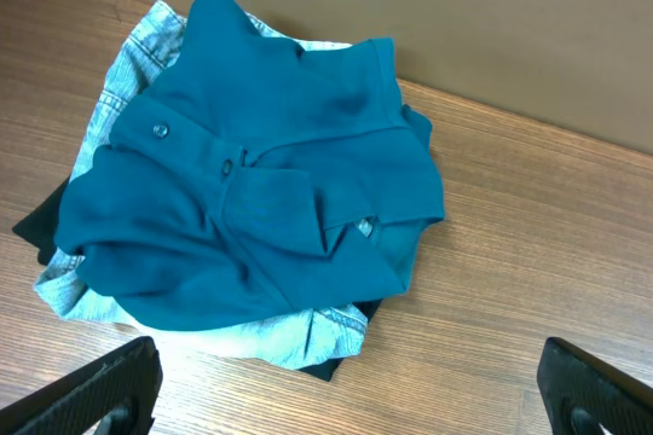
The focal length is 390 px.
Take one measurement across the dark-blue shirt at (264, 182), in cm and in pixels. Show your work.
Real span ≈ 24.4 cm
Edge pixels: (109, 143), (431, 224)
Span in the image = √((431 − 109)² + (224 − 143)²) = 332 px
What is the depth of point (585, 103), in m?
0.393
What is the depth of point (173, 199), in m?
0.263
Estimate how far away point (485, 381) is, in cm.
34.4
